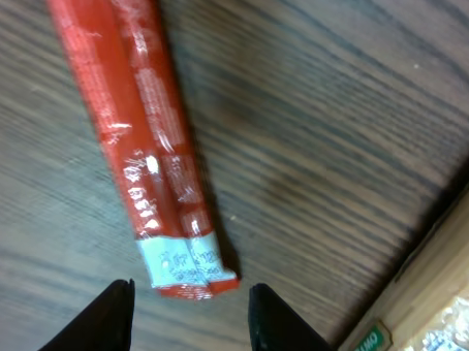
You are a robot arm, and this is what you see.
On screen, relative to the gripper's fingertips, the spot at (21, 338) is lower.
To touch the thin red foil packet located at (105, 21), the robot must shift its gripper 23 mm left, 72 mm up and 25 mm forward.
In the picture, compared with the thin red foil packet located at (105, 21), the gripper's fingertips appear lower.
